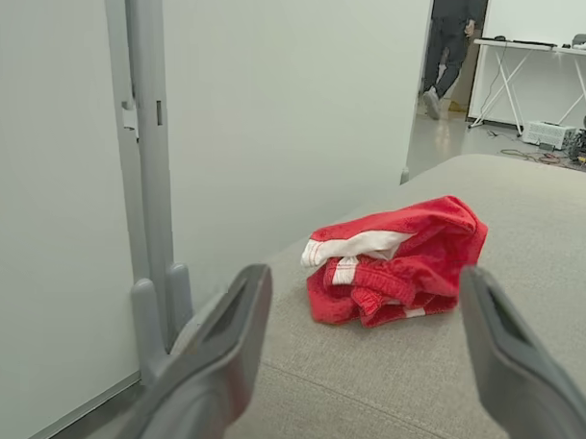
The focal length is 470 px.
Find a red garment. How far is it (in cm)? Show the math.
Pixel: (387, 256)
Opposite edges: (308, 281), (482, 246)
Apparent size = √((482 - 308)² + (281 - 246)²) = 177 px
Real size ≈ 17.0 cm
Distance = focal length × real size / apparent size = 470 × 17.0 / 177 = 45.1 cm
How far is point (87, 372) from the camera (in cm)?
67.1
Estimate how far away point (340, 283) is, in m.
0.432
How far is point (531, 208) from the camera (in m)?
0.778
